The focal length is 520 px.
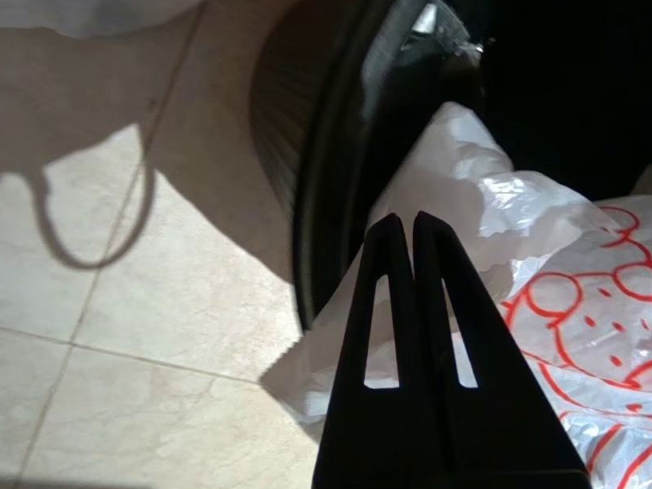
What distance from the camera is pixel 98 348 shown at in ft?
1.384

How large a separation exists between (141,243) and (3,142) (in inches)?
4.19

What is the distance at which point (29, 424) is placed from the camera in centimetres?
42.9

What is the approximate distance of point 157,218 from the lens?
1.311ft

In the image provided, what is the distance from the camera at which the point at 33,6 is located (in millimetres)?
267

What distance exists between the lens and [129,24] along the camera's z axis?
0.308 m

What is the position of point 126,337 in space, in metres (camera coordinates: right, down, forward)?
(-0.156, 0.073, 0.426)

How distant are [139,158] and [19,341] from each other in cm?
16.3

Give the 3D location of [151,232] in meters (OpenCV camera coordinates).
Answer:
(-0.129, -0.009, 0.402)

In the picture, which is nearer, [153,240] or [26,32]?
[26,32]

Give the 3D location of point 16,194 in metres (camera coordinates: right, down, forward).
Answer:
(-0.204, -0.033, 0.365)

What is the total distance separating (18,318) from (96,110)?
0.163 m

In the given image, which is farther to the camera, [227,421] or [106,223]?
[227,421]

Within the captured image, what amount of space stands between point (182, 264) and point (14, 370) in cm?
14.5

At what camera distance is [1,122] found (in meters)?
0.346

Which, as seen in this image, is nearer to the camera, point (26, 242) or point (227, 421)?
point (26, 242)

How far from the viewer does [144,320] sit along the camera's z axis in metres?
0.425

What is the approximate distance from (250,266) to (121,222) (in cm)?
10.2

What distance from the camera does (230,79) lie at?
381 millimetres

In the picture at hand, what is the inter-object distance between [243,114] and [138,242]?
0.123 metres

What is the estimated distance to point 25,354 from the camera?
0.407 metres
